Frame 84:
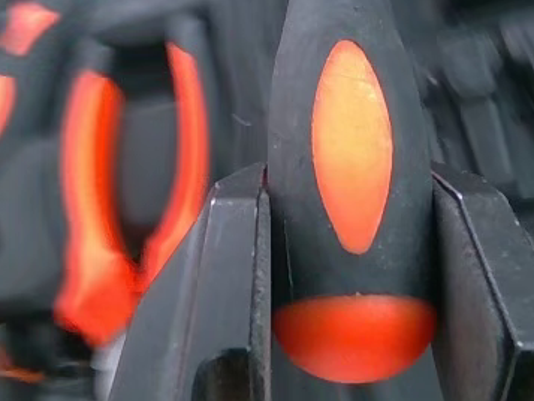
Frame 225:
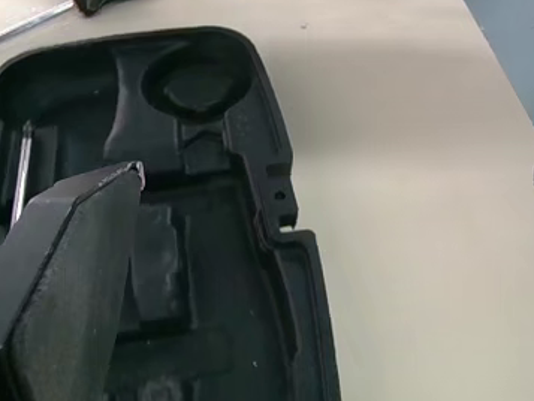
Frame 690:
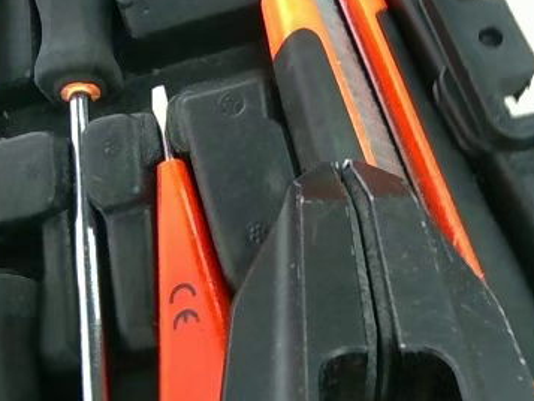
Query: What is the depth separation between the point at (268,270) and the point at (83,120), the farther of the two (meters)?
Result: 0.064 m.
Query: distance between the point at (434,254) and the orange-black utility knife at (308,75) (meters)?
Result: 0.057 m.
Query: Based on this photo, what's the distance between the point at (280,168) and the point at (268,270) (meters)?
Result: 0.051 m.
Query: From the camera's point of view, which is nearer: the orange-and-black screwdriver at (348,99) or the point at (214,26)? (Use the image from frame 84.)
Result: The orange-and-black screwdriver at (348,99).
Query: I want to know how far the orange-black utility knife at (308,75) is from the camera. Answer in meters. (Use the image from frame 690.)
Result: 0.115 m.
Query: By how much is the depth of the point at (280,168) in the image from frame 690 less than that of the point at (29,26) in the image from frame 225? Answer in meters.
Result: 0.259 m.
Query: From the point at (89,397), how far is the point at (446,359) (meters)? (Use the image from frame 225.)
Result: 0.181 m.
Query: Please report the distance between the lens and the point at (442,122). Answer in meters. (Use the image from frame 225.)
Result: 0.305 m.
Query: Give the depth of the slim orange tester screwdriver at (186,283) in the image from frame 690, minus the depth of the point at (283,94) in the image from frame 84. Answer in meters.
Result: 0.027 m.
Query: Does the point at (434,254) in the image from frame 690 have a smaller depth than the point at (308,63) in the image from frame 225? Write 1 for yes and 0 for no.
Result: 1
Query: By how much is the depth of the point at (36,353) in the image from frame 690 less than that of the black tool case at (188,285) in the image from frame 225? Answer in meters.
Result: 0.128 m.
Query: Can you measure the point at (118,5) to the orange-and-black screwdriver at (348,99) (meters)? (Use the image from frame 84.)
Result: 0.161 m.
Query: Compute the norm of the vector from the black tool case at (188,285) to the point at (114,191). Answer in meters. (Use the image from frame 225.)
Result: 0.158 m.
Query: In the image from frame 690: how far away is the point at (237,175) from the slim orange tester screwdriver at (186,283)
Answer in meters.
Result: 0.023 m.
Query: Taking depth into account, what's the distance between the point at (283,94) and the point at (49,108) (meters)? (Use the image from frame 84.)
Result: 0.136 m.
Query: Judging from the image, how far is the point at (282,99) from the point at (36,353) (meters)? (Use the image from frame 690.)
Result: 0.070 m.
